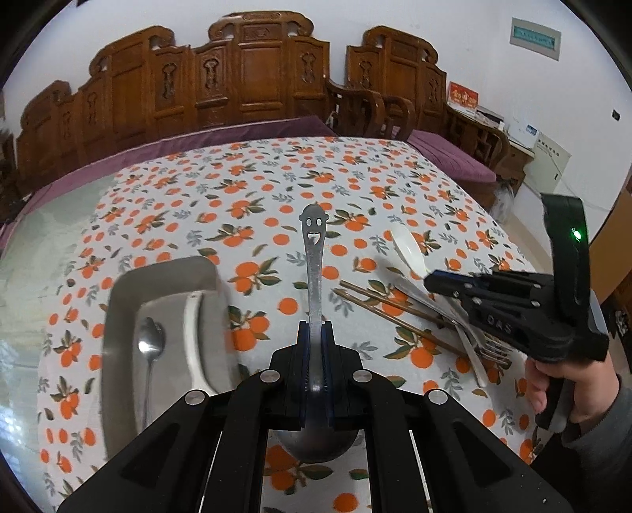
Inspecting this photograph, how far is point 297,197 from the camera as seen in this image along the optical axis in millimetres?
390

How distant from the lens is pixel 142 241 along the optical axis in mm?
300

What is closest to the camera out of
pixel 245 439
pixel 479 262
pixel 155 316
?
pixel 245 439

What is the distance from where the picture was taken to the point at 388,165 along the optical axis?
0.520m

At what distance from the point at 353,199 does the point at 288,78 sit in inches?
39.86

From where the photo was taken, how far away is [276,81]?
935mm

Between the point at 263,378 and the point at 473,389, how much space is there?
244 mm

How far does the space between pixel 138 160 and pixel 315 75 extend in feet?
3.093

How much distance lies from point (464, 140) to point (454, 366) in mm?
1452

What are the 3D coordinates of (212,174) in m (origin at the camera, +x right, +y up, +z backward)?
(-0.209, 0.190, -0.433)

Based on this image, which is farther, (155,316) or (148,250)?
(148,250)

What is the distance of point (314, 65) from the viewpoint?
3.030ft

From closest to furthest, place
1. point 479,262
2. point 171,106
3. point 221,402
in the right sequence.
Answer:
point 221,402, point 479,262, point 171,106

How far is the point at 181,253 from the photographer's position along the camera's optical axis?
28.8 centimetres

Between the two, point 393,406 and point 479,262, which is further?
point 479,262

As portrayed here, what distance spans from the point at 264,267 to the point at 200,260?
0.087 metres

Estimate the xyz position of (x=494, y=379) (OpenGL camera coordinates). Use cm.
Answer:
(21.0, -13.1, -20.6)

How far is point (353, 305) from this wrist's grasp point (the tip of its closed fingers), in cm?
14.0

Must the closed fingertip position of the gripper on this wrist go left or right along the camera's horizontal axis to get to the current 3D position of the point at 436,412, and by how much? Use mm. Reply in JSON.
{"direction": "right", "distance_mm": 37}

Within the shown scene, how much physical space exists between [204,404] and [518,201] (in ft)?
6.826

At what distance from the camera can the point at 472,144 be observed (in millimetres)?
1063

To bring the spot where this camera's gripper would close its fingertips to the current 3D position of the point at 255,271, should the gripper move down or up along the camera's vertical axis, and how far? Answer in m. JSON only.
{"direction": "up", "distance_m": 0.031}

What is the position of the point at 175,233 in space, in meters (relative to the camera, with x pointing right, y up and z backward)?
(-0.208, 0.052, -0.314)

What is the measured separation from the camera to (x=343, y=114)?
88.7 cm

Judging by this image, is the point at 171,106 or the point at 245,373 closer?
the point at 245,373

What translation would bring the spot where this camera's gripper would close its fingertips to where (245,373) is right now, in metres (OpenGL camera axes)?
(-0.064, -0.062, -0.073)

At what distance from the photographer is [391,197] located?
0.421m
